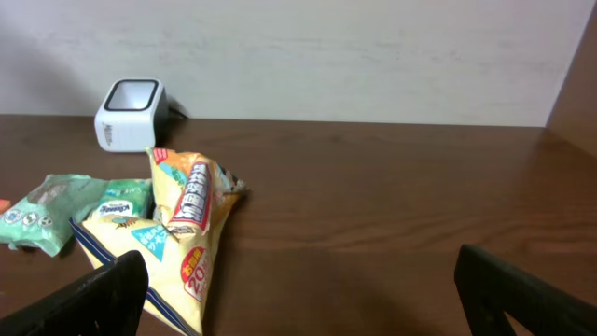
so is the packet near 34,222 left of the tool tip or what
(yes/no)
yes
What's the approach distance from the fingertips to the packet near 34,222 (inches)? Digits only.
6.6
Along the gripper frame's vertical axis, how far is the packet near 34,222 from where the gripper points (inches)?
3.9 down
